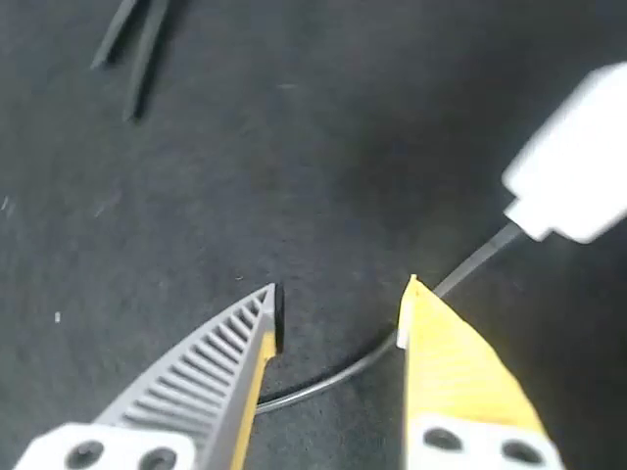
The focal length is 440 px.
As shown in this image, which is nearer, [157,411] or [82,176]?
[157,411]

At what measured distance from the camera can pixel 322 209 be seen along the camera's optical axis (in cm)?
16.7

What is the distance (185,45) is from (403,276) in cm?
11.6

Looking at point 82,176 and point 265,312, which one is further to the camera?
point 82,176

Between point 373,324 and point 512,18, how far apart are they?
0.388 feet

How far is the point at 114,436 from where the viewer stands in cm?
7.3

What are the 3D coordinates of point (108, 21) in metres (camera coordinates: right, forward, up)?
(-0.070, 0.160, 0.075)

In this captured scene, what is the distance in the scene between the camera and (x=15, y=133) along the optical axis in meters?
0.171

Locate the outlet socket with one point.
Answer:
(573, 147)

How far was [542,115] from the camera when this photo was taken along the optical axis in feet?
0.508

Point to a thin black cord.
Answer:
(327, 384)

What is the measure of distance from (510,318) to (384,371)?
0.171 ft

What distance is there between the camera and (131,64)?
162 mm

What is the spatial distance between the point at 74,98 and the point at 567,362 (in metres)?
0.211

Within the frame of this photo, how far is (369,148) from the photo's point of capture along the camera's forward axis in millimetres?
161

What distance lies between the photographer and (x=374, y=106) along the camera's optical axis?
159 millimetres

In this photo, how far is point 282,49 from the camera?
15.7 centimetres

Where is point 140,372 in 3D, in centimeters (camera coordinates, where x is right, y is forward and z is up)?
(-6.7, 18.6, -5.9)

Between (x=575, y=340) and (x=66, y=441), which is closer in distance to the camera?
(x=66, y=441)
